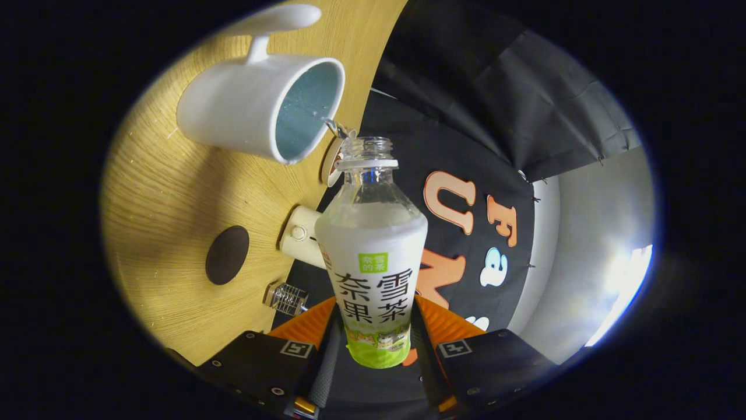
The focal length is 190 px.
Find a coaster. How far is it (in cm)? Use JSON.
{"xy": [227, 255], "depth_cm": 18.3}
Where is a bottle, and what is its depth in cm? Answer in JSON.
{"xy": [373, 256], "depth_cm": 8.0}
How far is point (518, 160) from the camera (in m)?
1.020
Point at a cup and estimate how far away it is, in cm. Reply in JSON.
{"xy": [262, 105], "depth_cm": 4.0}
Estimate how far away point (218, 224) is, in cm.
15.7
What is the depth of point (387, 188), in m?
0.091
